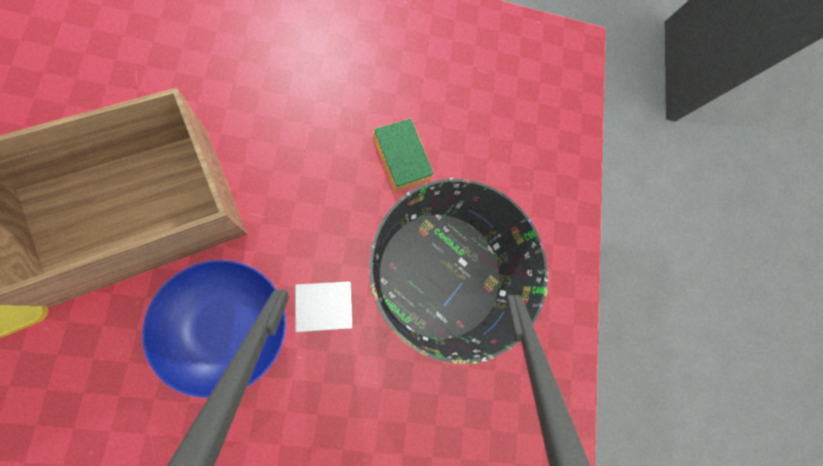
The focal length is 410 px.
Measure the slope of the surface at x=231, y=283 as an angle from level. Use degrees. about 36 deg
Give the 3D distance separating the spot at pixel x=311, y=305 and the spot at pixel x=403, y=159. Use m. about 0.285 metres
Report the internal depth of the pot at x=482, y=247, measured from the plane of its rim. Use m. about 0.110 metres
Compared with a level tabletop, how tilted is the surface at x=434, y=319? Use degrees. about 0 deg
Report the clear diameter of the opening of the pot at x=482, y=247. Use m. about 0.233 metres
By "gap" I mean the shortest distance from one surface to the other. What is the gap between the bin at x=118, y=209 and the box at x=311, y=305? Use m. about 0.120 metres
